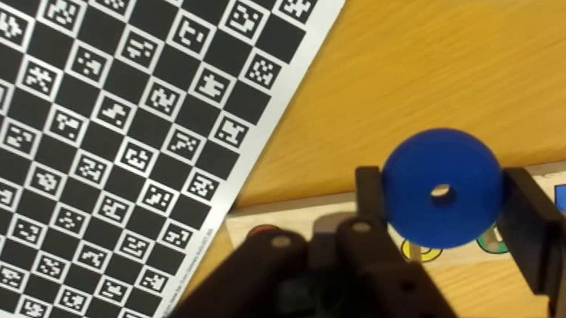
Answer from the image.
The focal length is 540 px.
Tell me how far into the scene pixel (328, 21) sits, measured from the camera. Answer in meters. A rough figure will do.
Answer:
Roughly 0.26 m from the viewpoint.
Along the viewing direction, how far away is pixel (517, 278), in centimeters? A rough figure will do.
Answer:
Close to 33 cm.
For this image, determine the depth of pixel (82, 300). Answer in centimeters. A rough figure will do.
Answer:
Its depth is about 37 cm.
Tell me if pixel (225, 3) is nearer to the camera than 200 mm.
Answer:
no
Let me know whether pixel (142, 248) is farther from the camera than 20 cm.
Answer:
yes
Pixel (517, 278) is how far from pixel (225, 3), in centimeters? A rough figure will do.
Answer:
Approximately 24 cm.
